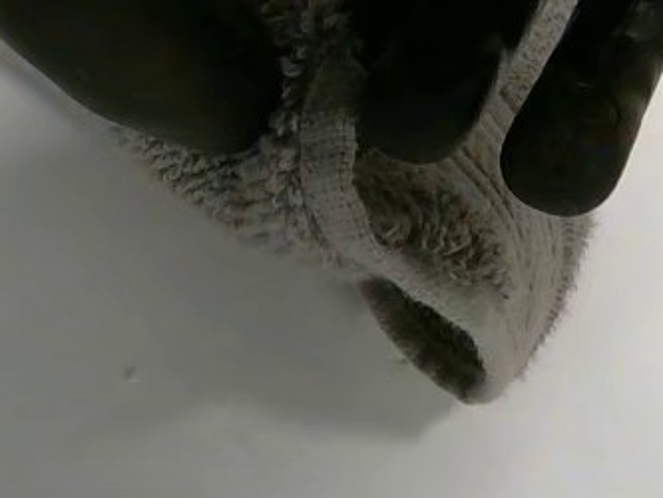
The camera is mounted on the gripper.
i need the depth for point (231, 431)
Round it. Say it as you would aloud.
fifteen centimetres

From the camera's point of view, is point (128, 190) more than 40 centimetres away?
no

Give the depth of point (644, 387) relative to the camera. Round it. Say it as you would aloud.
twenty-two centimetres

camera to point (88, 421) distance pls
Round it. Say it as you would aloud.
fourteen centimetres

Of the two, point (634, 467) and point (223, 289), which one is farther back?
point (634, 467)

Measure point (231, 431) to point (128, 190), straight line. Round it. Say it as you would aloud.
five centimetres

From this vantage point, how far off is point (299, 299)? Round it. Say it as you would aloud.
seventeen centimetres

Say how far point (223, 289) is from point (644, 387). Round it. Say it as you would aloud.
thirteen centimetres

